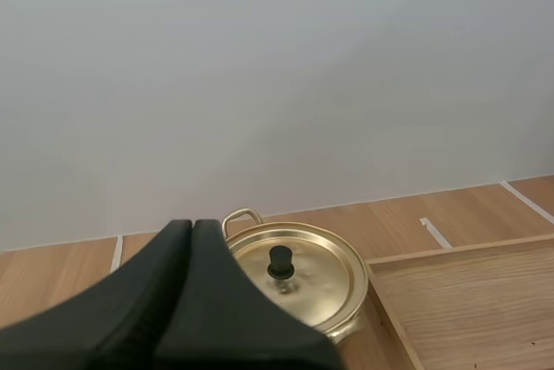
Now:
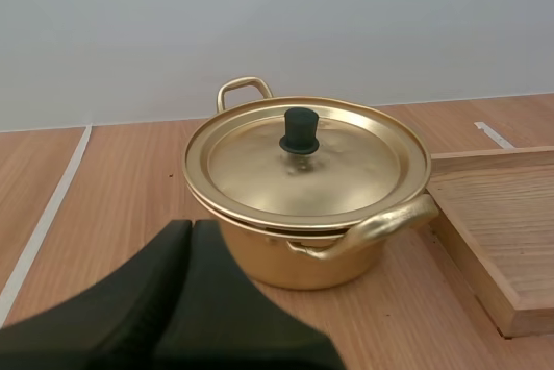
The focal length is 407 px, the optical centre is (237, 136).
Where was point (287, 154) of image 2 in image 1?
[273, 280]
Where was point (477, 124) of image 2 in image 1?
[422, 220]
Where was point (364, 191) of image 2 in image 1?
[325, 308]
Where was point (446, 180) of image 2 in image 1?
[391, 278]
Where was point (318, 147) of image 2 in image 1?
[293, 272]
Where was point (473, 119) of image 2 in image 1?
[419, 215]
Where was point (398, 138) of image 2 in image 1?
[349, 259]
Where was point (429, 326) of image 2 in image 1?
out of view
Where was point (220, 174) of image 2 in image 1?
hidden
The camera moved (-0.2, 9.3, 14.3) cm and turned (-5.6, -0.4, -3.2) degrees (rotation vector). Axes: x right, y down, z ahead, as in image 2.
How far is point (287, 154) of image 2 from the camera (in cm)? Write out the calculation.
In image 1: (273, 280)
Lens distortion: small
Corrected for the turn = (273, 280) rotated by (5.6, 0.4, 3.2) degrees = (268, 238)
Shift in y = 238 - 154 = 84 px
Pixels from centre = 238 - 136 = 102 px
Depth = (focal length · move down - pixels from centre · move ahead) / shift = (407 · 9.3 - 102 · 14.3) / 84 = (3785.1 - 1458.6) / 84 = 2326.5 / 84 = 27.7 cm
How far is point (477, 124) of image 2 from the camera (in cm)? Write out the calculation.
In image 1: (422, 220)
Lens distortion: small
Corrected for the turn = (422, 220) rotated by (5.6, 0.4, 3.2) degrees = (419, 190)
Shift in y = 190 - 124 = 66 px
Pixels from centre = 190 - 136 = 54 px
Depth = (focal length · move down - pixels from centre · move ahead) / shift = (407 · 9.3 - 54 · 14.3) / 66 = (3785.1 - 772.2) / 66 = 3012.9 / 66 = 45.6 cm
